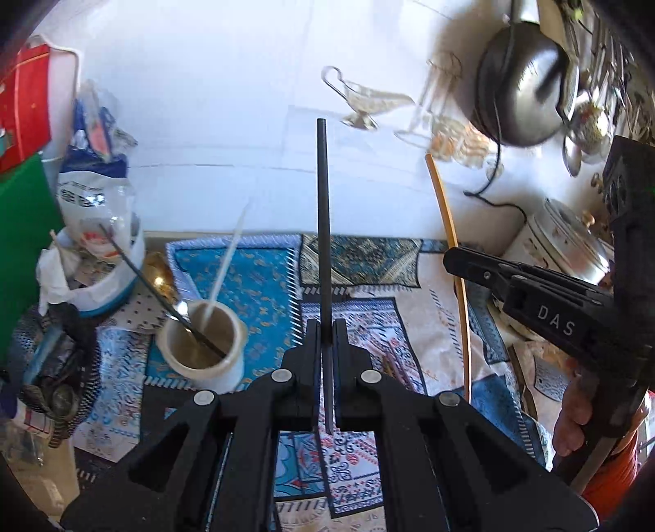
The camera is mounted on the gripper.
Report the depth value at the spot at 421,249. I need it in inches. around 19.2 in
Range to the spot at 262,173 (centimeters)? around 33.9 cm
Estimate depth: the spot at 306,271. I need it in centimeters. around 44.5 cm
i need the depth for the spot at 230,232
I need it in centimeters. around 40.4 cm
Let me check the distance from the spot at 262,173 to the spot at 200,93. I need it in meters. around 0.150 m
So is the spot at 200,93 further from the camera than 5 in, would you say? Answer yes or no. yes
